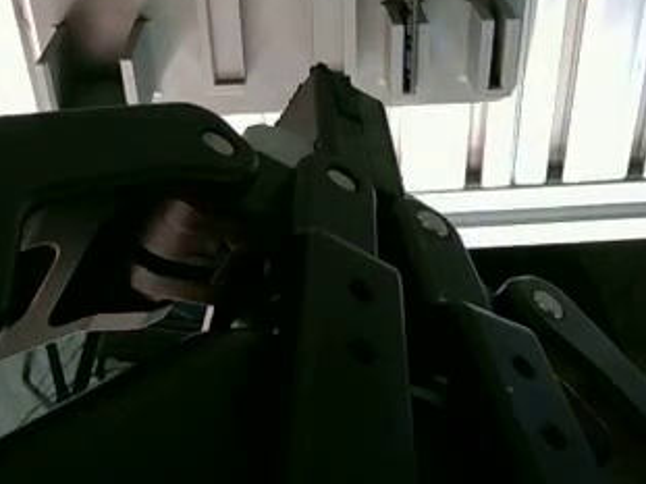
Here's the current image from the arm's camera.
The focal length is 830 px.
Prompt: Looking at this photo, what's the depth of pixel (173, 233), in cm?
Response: 11.1 centimeters.

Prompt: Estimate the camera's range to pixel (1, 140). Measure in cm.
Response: 9.3 centimeters.

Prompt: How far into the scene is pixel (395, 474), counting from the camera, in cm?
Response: 7.6 centimeters.

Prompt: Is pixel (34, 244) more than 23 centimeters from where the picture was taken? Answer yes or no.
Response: No.

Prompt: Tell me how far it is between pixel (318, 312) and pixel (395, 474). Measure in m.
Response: 0.021 meters.

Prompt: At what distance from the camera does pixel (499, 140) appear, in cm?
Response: 39.1 centimeters.

